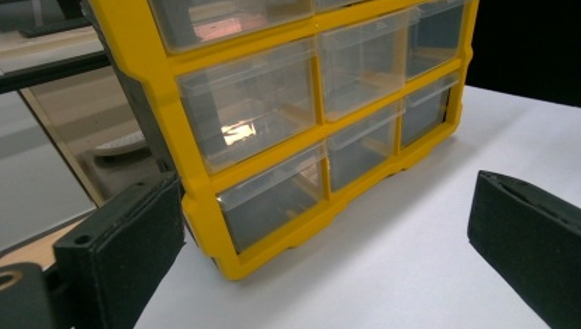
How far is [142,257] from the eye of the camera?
7.1 cm

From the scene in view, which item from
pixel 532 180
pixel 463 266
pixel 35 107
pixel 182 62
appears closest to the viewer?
pixel 182 62

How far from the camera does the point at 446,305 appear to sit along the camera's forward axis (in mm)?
252

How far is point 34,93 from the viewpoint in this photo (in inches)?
43.26

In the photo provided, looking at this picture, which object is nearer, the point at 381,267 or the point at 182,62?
the point at 182,62

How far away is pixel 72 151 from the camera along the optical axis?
123.9cm

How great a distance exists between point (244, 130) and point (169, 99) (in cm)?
6.7

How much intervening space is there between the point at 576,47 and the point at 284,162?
920 millimetres

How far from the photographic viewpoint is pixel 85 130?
1240 mm

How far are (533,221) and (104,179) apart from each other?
1.820 m

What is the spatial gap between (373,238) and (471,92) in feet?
1.380

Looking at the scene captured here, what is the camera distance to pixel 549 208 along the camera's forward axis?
0.068 metres

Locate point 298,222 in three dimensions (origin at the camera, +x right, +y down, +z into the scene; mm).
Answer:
(9, 61, 319)

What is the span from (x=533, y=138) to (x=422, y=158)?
0.164 metres

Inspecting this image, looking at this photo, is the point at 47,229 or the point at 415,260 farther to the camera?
the point at 47,229

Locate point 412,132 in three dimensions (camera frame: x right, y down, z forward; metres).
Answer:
(0.164, -0.043, 0.407)

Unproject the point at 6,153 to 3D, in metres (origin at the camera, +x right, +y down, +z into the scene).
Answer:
(-1.027, -0.038, 1.105)

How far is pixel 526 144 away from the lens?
41.8 centimetres

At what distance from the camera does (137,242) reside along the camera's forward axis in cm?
6.9

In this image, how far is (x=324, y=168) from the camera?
0.316 metres

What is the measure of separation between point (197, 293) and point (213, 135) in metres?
0.164

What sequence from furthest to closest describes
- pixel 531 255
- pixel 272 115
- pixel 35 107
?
pixel 35 107 → pixel 272 115 → pixel 531 255

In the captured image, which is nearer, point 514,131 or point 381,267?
point 381,267
